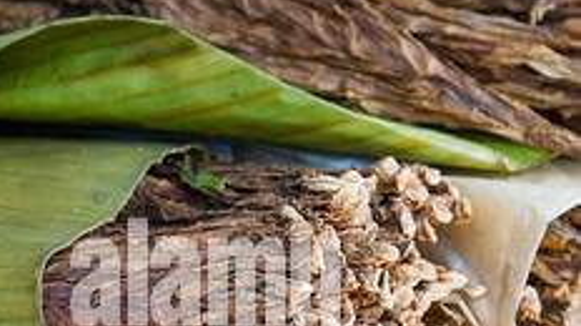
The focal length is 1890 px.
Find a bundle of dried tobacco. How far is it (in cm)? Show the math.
Location: (229, 262)
Edge pixels: (48, 322), (464, 221)
Apparent size = sqrt((464 - 48)**2 + (322 - 221)**2) = 428 px
Physical size ~ 24.0 cm
Depth = focal length * physical size / apparent size = 1890 * 24.0 / 428 = 106.0 cm
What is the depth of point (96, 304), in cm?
106.0
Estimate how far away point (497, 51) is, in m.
1.174
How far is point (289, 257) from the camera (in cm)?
104.8
